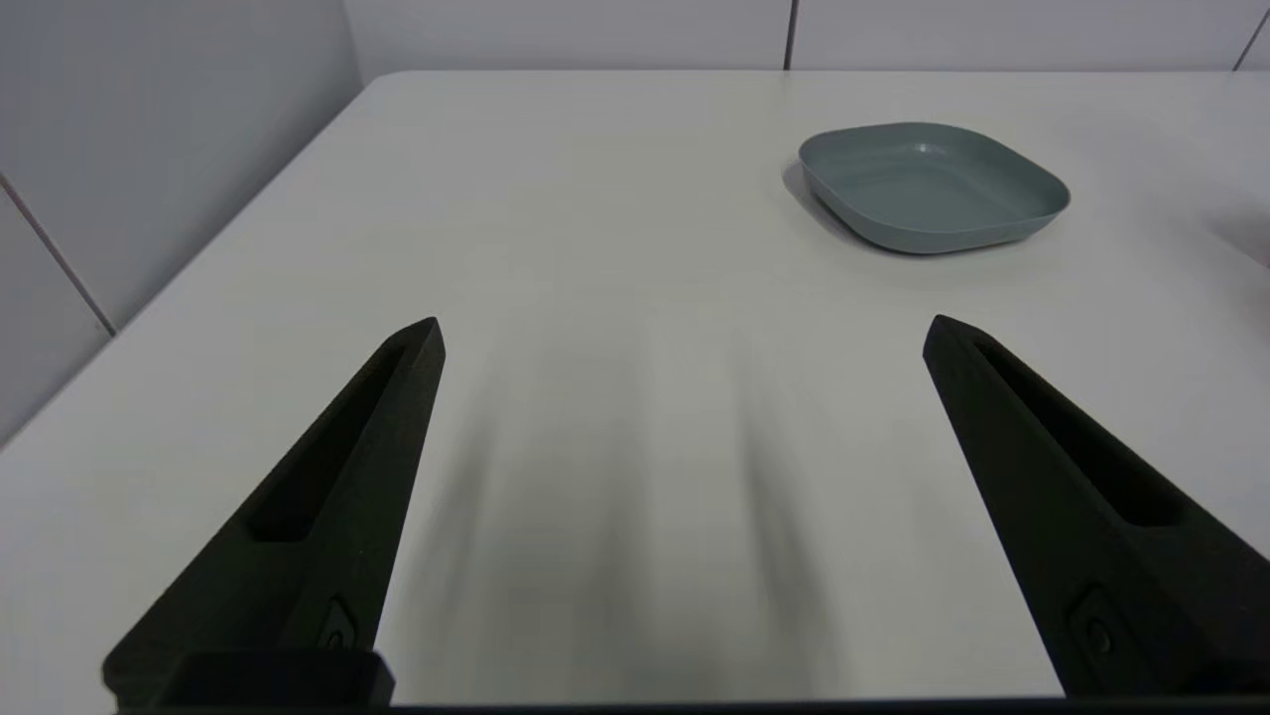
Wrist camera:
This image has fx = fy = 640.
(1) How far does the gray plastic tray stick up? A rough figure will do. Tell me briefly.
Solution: The gray plastic tray rises 2 cm from the table.
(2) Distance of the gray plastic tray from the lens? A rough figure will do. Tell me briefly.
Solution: The gray plastic tray sits 40 cm from the camera.
